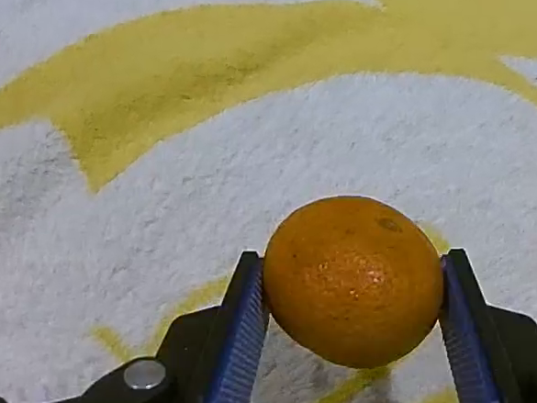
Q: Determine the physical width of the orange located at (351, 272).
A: About 3.7 cm, judging by the image.
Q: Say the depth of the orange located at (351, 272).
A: Maybe 10.3 cm.
